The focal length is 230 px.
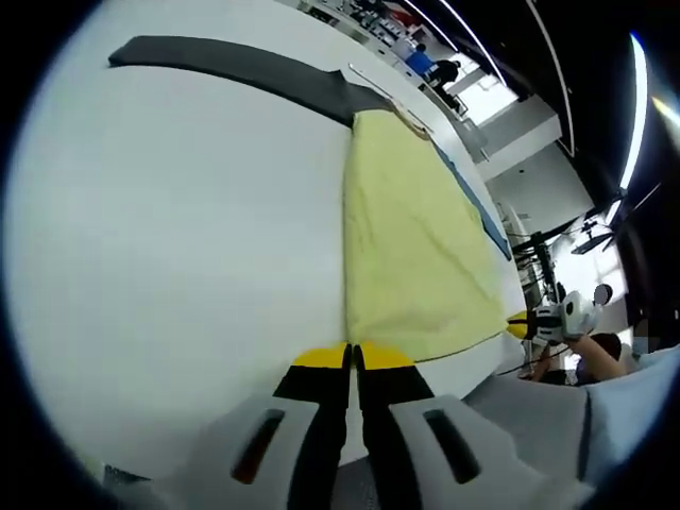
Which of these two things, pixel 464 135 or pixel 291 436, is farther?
pixel 464 135

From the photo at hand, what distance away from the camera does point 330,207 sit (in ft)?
0.533

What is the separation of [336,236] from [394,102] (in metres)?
0.431

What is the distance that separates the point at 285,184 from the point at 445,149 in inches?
21.33

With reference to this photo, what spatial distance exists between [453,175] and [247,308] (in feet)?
1.510

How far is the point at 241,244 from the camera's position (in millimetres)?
109

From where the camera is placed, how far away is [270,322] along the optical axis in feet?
0.341

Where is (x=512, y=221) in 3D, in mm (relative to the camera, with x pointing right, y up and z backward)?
(1616, 280, -1802)

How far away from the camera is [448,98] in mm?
2165

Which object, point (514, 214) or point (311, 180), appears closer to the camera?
point (311, 180)

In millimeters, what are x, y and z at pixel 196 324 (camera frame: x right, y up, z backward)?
(-70, -34, -80)

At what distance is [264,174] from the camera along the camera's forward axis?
0.443 feet

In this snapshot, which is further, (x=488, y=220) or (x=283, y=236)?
(x=488, y=220)

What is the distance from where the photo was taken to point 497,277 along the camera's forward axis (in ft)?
1.289

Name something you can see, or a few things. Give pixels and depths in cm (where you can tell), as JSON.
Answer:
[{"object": "dark grey strip", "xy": [244, 65]}, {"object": "blue strip", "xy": [473, 196]}, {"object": "white table", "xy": [181, 266], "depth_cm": 8.4}, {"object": "pale yellow garment", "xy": [414, 234], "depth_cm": 22.0}]

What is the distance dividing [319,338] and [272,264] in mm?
49

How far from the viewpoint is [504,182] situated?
398.0 centimetres

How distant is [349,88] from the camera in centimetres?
28.6
